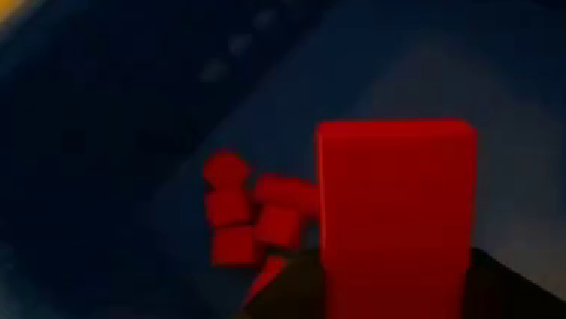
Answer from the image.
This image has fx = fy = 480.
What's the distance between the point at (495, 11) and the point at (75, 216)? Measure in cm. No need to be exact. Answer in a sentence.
The distance separating the point at (495, 11) and the point at (75, 216) is roughly 38 centimeters.
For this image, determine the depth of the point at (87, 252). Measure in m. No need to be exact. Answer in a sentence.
The z-distance from the camera to the point at (87, 252) is 0.33 meters.
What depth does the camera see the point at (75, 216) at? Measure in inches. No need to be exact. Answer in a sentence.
The distance from the camera to the point at (75, 216) is 14 inches.
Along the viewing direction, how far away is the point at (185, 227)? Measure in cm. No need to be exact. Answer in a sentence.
The point at (185, 227) has a depth from the camera of 45 centimeters.
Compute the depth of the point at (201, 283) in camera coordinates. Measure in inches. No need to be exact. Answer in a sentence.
Relative to the camera, the point at (201, 283) sits at a depth of 17 inches.
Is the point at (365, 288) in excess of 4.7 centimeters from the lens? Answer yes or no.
Yes.
